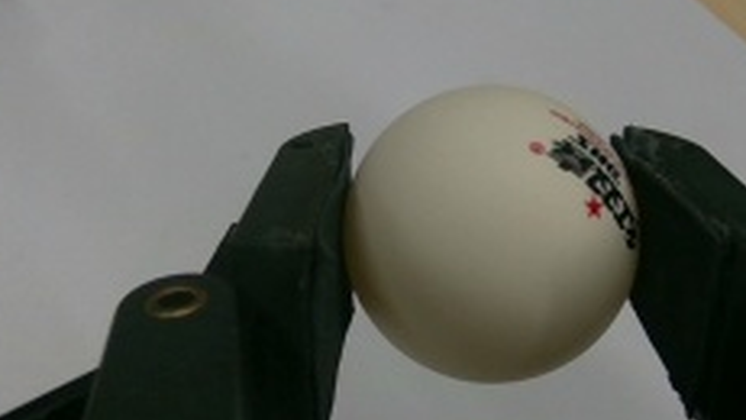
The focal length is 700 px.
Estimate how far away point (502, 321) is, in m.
0.080
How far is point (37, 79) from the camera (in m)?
0.248
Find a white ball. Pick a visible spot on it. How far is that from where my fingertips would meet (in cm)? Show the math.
Where the fingertips would meet: pixel (483, 182), depth ≈ 11.2 cm
White ball: pixel (489, 237), depth ≈ 7.9 cm
Forward = object depth - fingertip depth = 7.9 - 11.2 = -3.3 cm
Right of the fingertips ≈ -0.2 cm
Down from the fingertips ≈ 0.4 cm
Total distance = √(forward² + right² + down²) = √((-3.3)² + (-0.2)² + 0.4²) = 3.3 cm
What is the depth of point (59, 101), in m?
0.245
